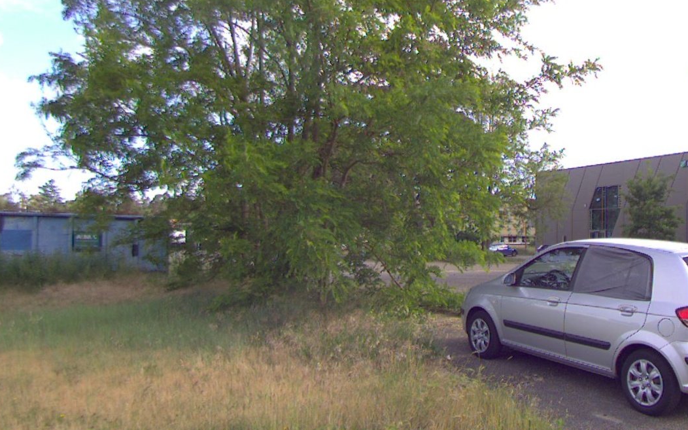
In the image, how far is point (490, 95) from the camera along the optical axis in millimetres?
9773

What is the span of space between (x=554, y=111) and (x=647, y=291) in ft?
23.2

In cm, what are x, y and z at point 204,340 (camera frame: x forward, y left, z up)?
(820, 169, -149)

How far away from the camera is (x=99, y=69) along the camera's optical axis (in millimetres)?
8898

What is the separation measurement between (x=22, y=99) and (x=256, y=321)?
6186mm

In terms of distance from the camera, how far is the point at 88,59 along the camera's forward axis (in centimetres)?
892

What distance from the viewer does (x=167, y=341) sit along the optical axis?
816cm

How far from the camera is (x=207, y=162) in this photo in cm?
891

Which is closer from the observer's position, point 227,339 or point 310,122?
point 227,339

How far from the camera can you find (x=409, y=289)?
11.9 m

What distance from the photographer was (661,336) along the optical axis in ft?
17.3

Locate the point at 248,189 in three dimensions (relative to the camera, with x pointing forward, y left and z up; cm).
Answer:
(820, 115, 30)

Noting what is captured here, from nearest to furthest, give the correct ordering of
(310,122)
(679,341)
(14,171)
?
(679,341)
(310,122)
(14,171)

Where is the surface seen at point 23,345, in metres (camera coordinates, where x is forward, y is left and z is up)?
(8.08, 3.71, -1.48)

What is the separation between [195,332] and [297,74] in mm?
3413

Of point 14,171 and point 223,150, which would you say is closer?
point 223,150

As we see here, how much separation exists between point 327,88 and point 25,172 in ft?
25.3

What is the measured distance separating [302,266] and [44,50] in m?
7.75

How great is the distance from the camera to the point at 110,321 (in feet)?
30.6

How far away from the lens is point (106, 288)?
40.2 ft

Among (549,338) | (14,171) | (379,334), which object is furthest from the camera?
(14,171)

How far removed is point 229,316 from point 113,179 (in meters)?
5.13

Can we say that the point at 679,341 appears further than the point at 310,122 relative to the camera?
No
